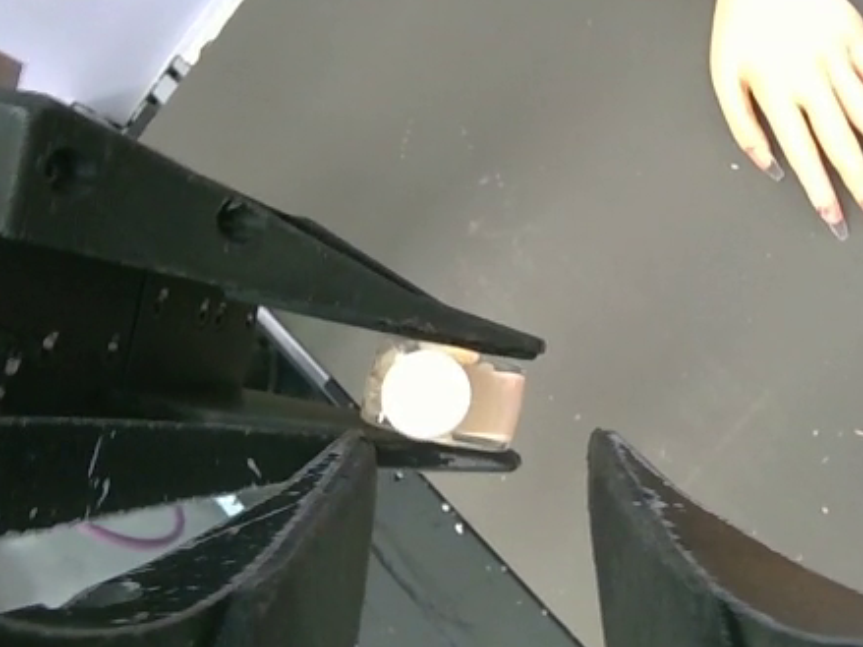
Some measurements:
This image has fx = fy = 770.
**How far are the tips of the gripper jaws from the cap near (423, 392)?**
2 centimeters.

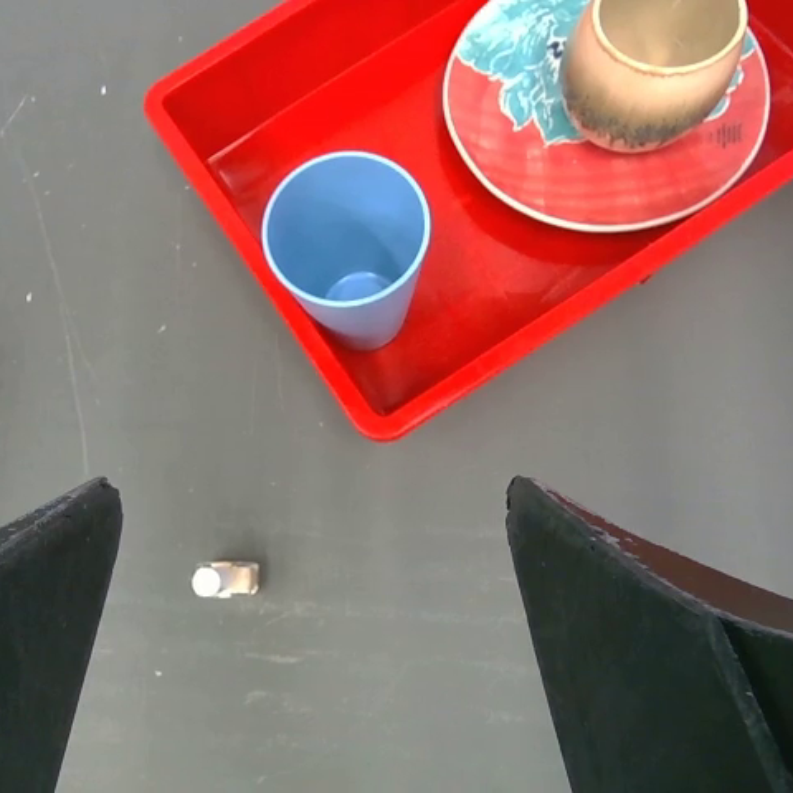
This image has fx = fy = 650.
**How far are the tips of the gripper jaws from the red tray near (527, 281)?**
35 centimeters.

